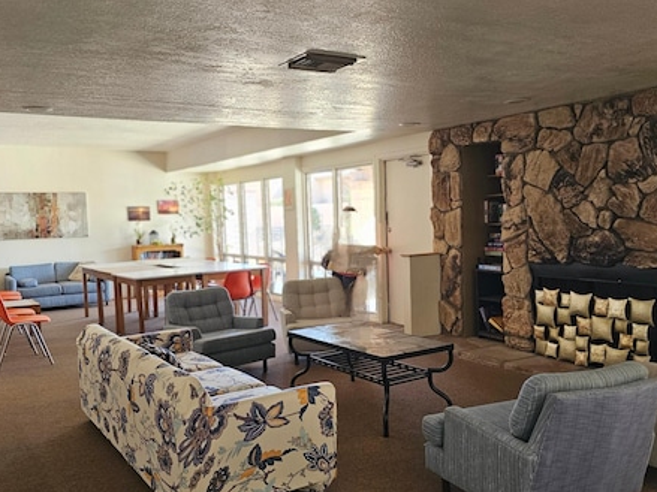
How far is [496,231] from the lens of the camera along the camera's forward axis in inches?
271

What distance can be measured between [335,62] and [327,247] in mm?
5725

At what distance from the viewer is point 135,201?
1186 centimetres

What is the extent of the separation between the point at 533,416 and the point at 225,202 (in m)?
10.2

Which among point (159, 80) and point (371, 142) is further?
point (371, 142)

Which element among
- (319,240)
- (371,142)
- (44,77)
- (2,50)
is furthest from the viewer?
(319,240)

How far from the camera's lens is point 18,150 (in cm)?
1070

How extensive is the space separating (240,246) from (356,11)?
9.32 meters

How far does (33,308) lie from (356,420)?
439cm

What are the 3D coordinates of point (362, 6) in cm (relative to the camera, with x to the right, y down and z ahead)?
(15, -103, 273)

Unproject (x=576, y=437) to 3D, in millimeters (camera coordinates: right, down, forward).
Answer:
(1016, 783, 2545)

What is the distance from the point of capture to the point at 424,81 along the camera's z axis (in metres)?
4.32

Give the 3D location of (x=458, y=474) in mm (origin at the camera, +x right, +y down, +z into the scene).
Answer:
(626, 1101, 2999)

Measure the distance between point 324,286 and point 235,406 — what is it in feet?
12.2

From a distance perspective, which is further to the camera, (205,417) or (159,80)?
(159,80)

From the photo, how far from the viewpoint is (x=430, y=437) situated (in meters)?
3.18

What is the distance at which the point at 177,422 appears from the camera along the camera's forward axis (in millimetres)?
2821

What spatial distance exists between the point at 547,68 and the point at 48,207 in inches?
368

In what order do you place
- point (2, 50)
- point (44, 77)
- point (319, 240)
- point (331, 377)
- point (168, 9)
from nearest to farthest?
point (168, 9) < point (2, 50) < point (44, 77) < point (331, 377) < point (319, 240)

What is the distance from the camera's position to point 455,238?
6752 mm

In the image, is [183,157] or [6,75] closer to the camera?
[6,75]

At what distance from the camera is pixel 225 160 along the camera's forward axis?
989 centimetres

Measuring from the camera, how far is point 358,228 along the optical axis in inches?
331
